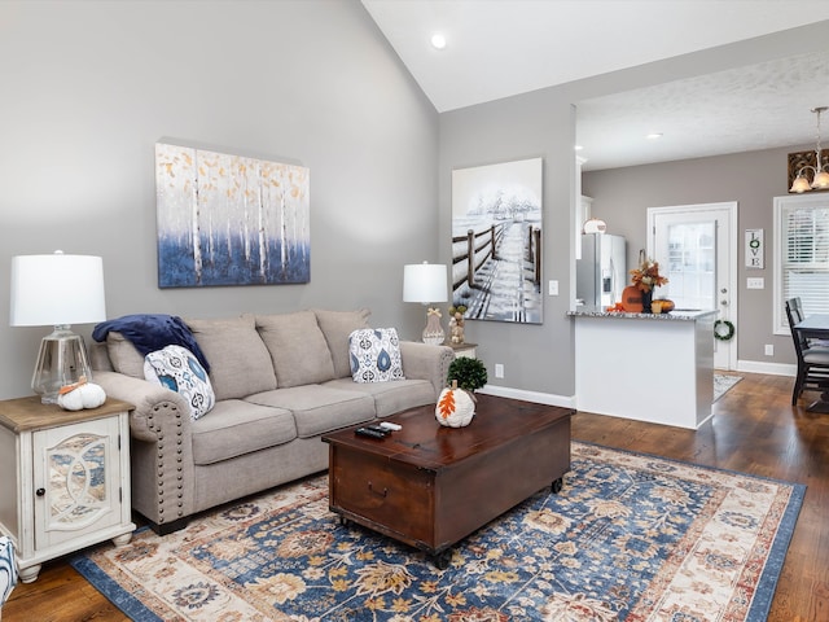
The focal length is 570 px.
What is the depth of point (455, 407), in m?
2.705
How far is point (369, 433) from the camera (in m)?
2.589
